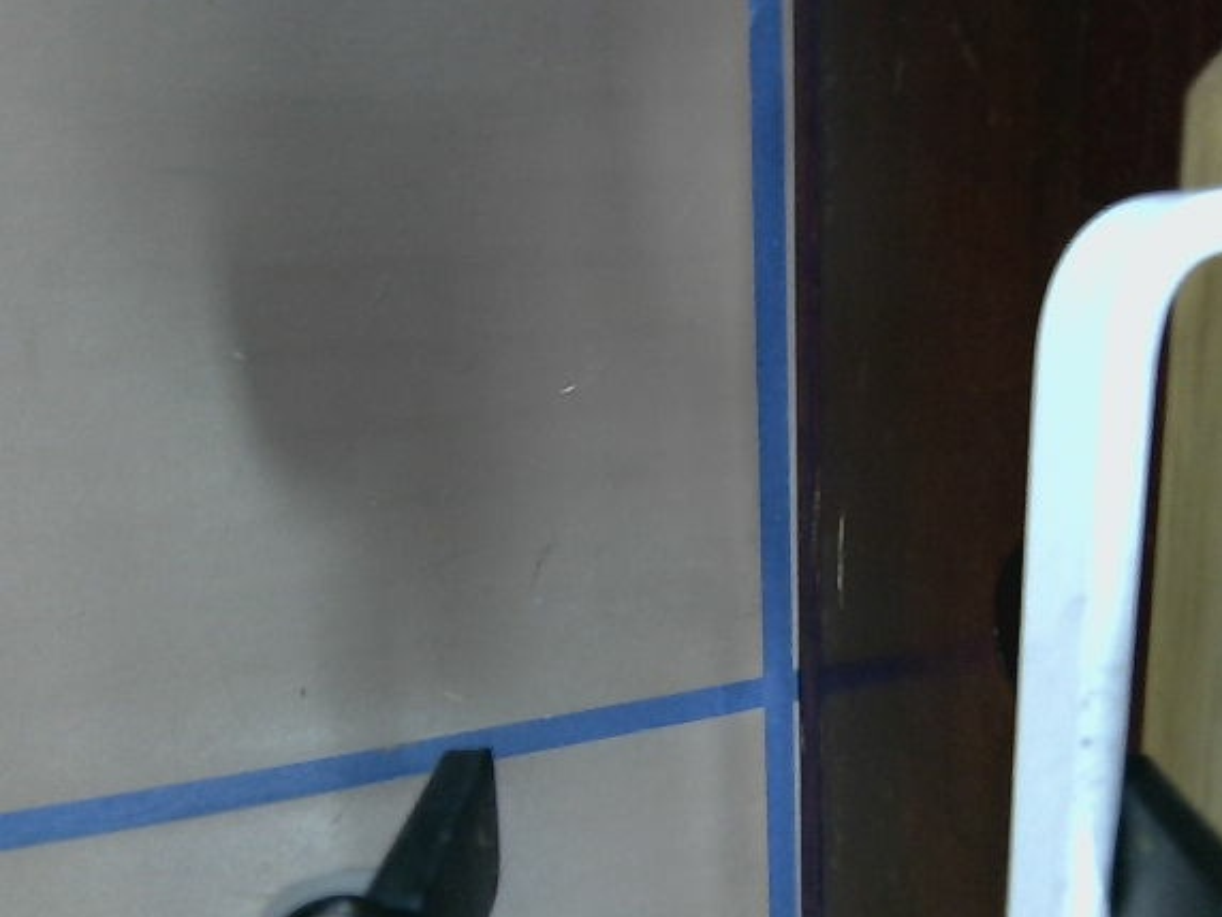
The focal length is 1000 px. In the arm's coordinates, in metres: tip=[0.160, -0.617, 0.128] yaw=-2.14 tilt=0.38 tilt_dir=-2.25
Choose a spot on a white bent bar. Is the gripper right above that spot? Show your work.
White bent bar: at (1118, 278)
Going straight down, the gripper lands at: (583, 491)
Offset right in the picture ~ 0.025 m
Offset up in the picture ~ 0.067 m
Picture right, in the arm's axes = (cos(yaw), sin(yaw)) = (cos(-2.14), sin(-2.14)) = (-0.539, -0.842)
Picture up, in the arm's axes = (-sin(yaw), cos(yaw)) = (0.842, -0.539)
Move = offset right * picture right + offset up * picture up = 0.025 * (-0.539, -0.842) + 0.067 * (0.842, -0.539) = (0.043, -0.057) m
Goal = tip + move = (0.160, -0.617) + (0.043, -0.057) = (0.203, -0.674) m
Length of the move = sqrt(0.043**2 + (-0.057)**2) = 0.071 m
Lined up (within 0.02 m)? 0.071 >= 0.02, so no
